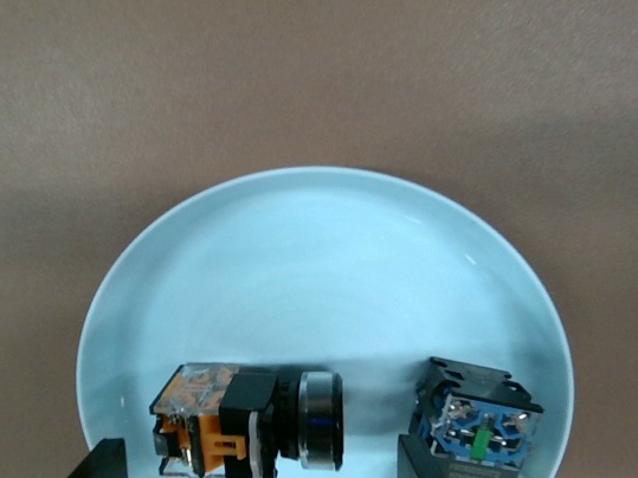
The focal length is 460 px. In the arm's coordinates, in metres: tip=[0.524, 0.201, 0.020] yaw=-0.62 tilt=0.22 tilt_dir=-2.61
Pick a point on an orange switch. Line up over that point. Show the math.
Orange switch: pixel (249, 425)
Where the gripper would land: (264, 446)
Error right in the picture ~ -0.003 m
Error up in the picture ~ 0.013 m
Picture right, in the arm's axes = (cos(yaw), sin(yaw)) = (cos(-0.62), sin(-0.62)) = (0.814, -0.581)
Picture up, in the arm's axes = (-sin(yaw), cos(yaw)) = (0.581, 0.814)
Move = error right * picture right + error up * picture up = -0.003 * (0.814, -0.581) + 0.013 * (0.581, 0.814) = (0.005, 0.012) m
Target = tip + move = (0.524, 0.201) + (0.005, 0.012) = (0.529, 0.213) m
Distance to move = sqrt(0.005**2 + 0.012**2) = 0.013 m
Lined up to begin with (within 0.02 m)? 0.013 < 0.02, so yes
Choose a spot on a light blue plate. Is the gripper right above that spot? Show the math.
Light blue plate: pixel (314, 256)
Where the gripper would land: (264, 446)
Error right in the picture ~ 0.017 m
Error up in the picture ~ 0.064 m
Picture right, in the arm's axes = (cos(yaw), sin(yaw)) = (cos(-0.62), sin(-0.62)) = (0.814, -0.581)
Picture up, in the arm's axes = (-sin(yaw), cos(yaw)) = (0.581, 0.814)
Move = error right * picture right + error up * picture up = 0.017 * (0.814, -0.581) + 0.064 * (0.581, 0.814) = (0.051, 0.042) m
Target = tip + move = (0.524, 0.201) + (0.051, 0.042) = (0.575, 0.243) m
Distance to move = sqrt(0.051**2 + 0.042**2) = 0.066 m
Lined up (within 0.02 m)? 0.066 >= 0.02, so no
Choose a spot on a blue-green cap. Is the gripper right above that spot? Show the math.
Blue-green cap: pixel (479, 427)
Where the gripper would land: (264, 446)
Error right in the picture ~ 0.075 m
Error up in the picture ~ 0.010 m
Picture right, in the arm's axes = (cos(yaw), sin(yaw)) = (cos(-0.62), sin(-0.62)) = (0.814, -0.581)
Picture up, in the arm's axes = (-sin(yaw), cos(yaw)) = (0.581, 0.814)
Move = error right * picture right + error up * picture up = 0.075 * (0.814, -0.581) + 0.010 * (0.581, 0.814) = (0.067, -0.035) m
Target = tip + move = (0.524, 0.201) + (0.067, -0.035) = (0.591, 0.166) m
Distance to move = sqrt(0.067**2 + (-0.035)**2) = 0.076 m
Lined up (within 0.02 m)? 0.076 >= 0.02, so no
